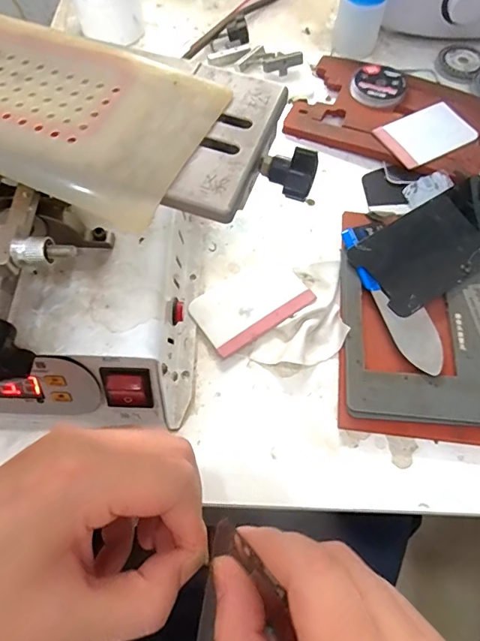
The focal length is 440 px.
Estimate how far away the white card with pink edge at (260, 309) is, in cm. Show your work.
Edge pixels: (202, 333), (294, 273)
Physical size ≈ 7.8 cm
Size in pixels = √((294 - 202)² + (333 - 273)²) = 110 px
Depth = focal length · physical size / size in pixels = 440 · 7.8 / 110 = 31.2 cm
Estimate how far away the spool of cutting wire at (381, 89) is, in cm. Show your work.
Edge pixels: (349, 86), (406, 86)
Physical size ≈ 5.2 cm
Size in pixels = 406 - 349 = 57 px
Depth = focal length · physical size / size in pixels = 440 · 5.2 / 57 = 40.1 cm
